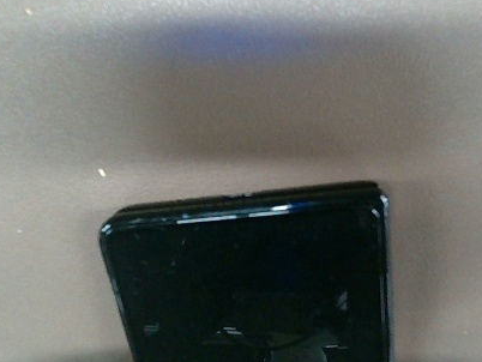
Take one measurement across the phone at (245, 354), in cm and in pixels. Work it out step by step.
True span ~ 7.0 cm
Edge pixels: (135, 359), (390, 349)
Span in pixels = sqrt((390 - 135)**2 + (359 - 349)**2) = 255 px
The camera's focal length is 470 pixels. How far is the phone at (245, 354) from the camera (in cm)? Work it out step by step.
Depth = focal length * true span / span in pixels = 470 * 7.0 / 255 = 12.9 cm
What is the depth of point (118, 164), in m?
0.116
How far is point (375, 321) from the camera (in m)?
0.121
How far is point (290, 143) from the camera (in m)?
0.114
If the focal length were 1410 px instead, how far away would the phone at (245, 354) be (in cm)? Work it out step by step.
Depth = focal length * true span / span in pixels = 1410 * 7.0 / 255 = 38.7 cm
